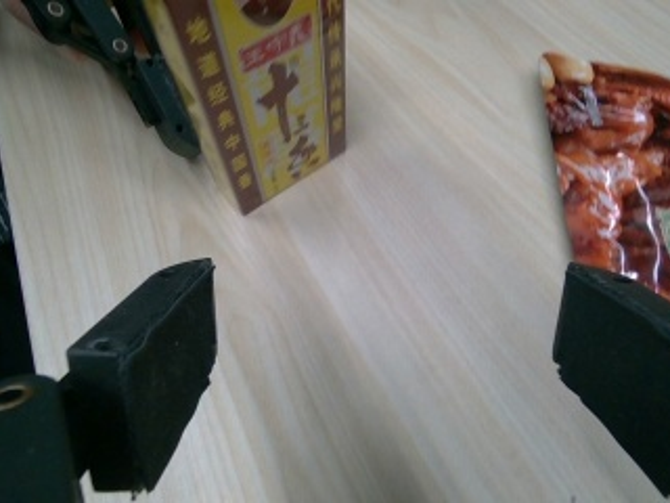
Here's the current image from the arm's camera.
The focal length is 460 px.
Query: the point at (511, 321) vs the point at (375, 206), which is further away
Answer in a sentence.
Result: It would be the point at (375, 206).
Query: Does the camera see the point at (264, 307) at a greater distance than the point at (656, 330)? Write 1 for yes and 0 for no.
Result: 1
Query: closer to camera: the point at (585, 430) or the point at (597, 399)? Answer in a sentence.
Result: The point at (597, 399) is nearer the lens.
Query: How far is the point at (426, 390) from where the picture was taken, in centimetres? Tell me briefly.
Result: Depth: 15.6 centimetres.
